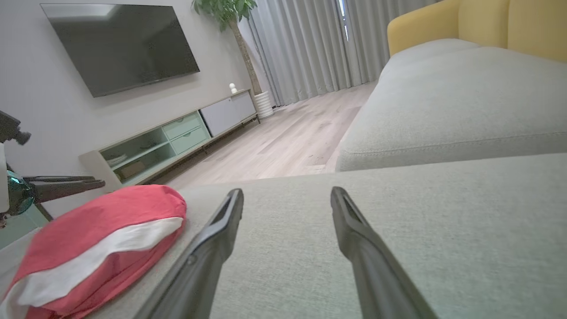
<question>What distance separates the TV at x=119, y=44 from the surface at x=397, y=131, in millimetres?</question>
<answer>2509mm or so.</answer>
<question>Tell me which of the garment at x=102, y=231 and the yellow backrest at x=487, y=21 is more distant from the lens.</question>
<answer>The yellow backrest, by depth.</answer>
<question>What depth does the camera see the surface at x=119, y=20 at, in millimetres?</question>
<answer>1911mm, roughly.</answer>
<question>nearer the camera? the TV at x=119, y=44 or the surface at x=168, y=112</question>
<answer>The TV at x=119, y=44 is in front.</answer>
<question>Measure how much further back the surface at x=354, y=109 is relative to the surface at x=306, y=292. Use millimetres.</question>
<answer>It's 1928mm deeper.</answer>
<question>What is the distance between the camera and the low cabinet at x=177, y=138, in millimetres?</question>
<answer>2078mm or so.</answer>
<question>Please compare the surface at x=397, y=131 and the surface at x=229, y=303 and say which is nearer to the camera.</question>
<answer>Should be the surface at x=229, y=303.</answer>
